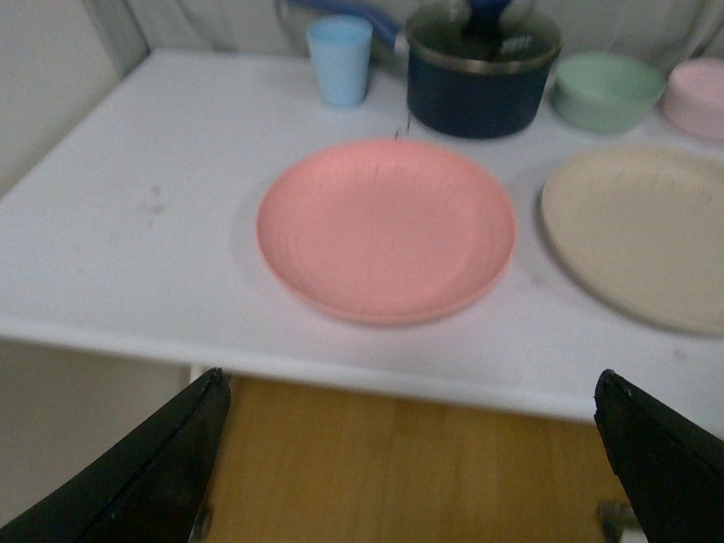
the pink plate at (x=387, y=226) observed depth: 42.5 cm
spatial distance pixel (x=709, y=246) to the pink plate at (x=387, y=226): 28.9 cm
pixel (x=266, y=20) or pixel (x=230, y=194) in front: pixel (x=230, y=194)
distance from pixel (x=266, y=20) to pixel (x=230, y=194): 29.0 cm
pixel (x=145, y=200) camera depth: 46.1 cm
